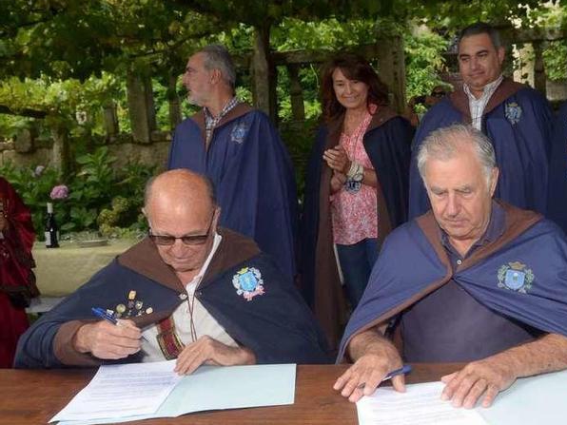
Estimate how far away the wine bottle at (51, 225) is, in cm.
598.4
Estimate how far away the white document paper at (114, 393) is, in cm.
256.8
